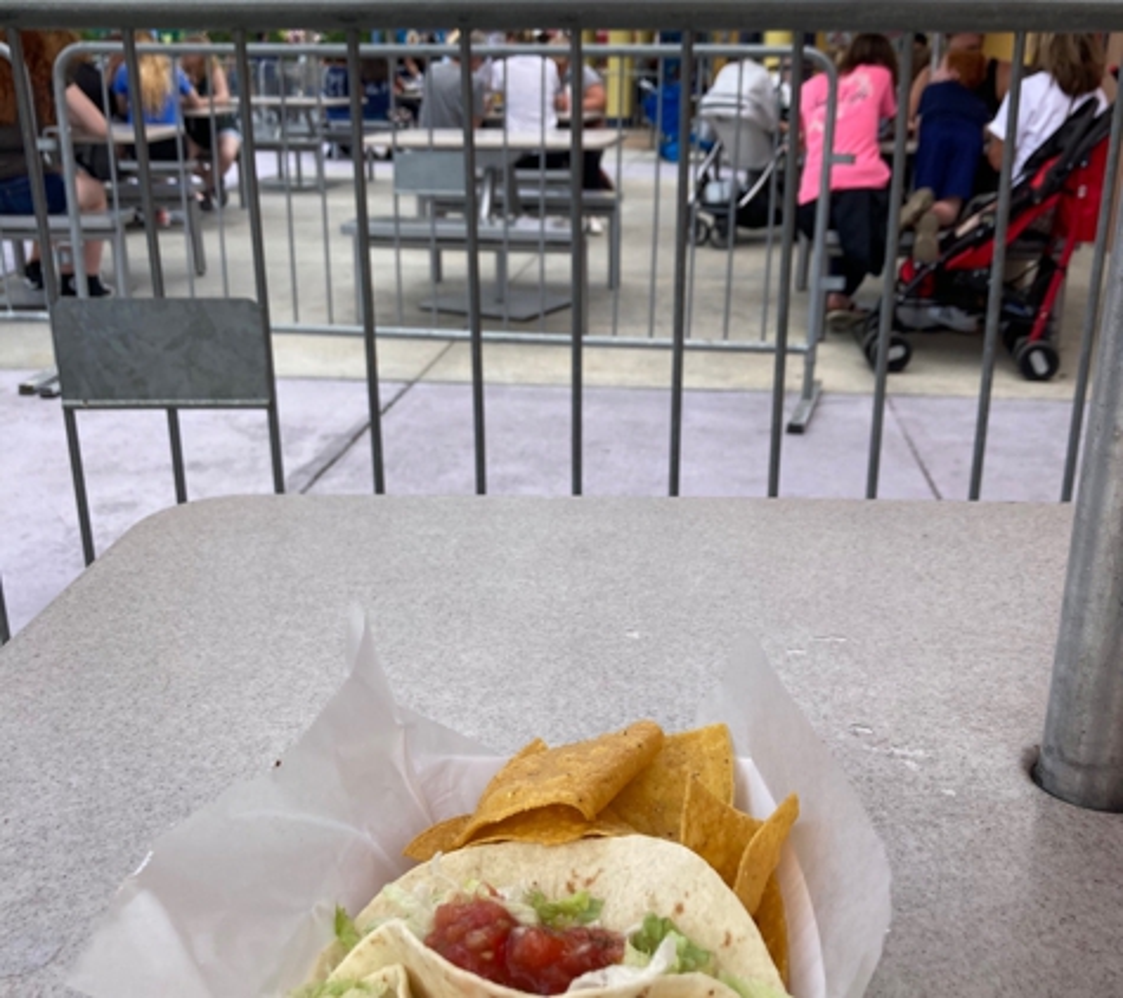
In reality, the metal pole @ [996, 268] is 0.02 metres wide.
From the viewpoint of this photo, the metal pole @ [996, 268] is 2.39 metres away.
